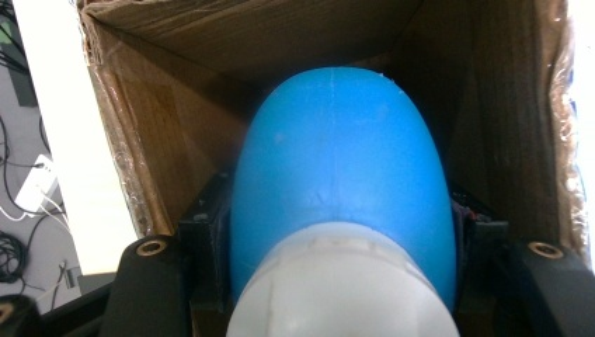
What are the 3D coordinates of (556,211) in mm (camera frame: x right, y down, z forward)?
(55, 9, 65)

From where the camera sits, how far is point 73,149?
28.4 centimetres

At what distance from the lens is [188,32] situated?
0.088m

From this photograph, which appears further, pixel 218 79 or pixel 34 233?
pixel 34 233

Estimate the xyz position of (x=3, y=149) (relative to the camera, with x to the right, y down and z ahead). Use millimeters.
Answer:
(-1044, -69, 1074)

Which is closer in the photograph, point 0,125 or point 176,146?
point 176,146

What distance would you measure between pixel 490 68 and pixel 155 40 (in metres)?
0.092

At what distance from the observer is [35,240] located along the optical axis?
1.102 m

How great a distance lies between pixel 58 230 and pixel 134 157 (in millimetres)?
1317

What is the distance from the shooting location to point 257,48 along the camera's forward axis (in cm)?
11.8

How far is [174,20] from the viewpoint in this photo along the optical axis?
0.078 m

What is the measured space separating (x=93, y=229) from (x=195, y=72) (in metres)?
0.256

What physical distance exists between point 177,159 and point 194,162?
0.011 metres

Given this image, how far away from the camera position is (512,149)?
7.6 cm

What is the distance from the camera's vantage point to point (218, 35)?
0.314ft

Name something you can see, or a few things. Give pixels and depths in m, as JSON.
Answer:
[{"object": "box", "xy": [174, 132], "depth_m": 0.096}]

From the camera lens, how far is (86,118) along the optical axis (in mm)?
276

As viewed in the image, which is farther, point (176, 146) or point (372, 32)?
point (372, 32)
